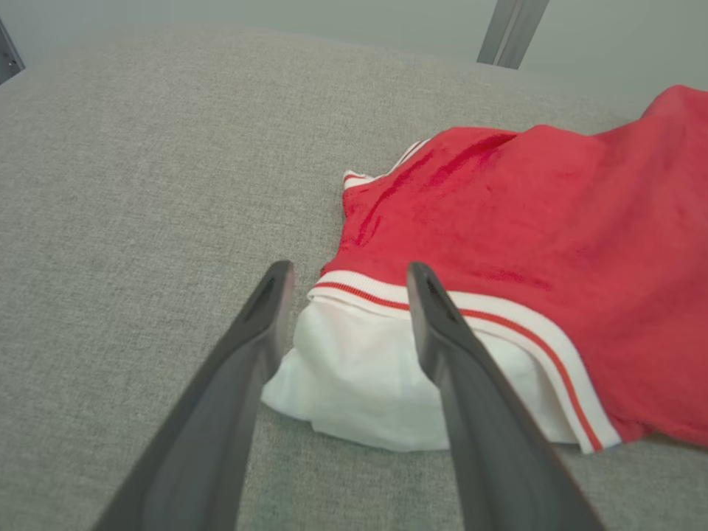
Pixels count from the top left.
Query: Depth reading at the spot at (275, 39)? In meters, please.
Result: About 0.346 meters.
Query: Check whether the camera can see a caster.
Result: No.
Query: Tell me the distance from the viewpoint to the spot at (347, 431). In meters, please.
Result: About 0.141 meters.
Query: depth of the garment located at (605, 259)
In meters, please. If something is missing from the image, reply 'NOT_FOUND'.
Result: About 0.178 meters.
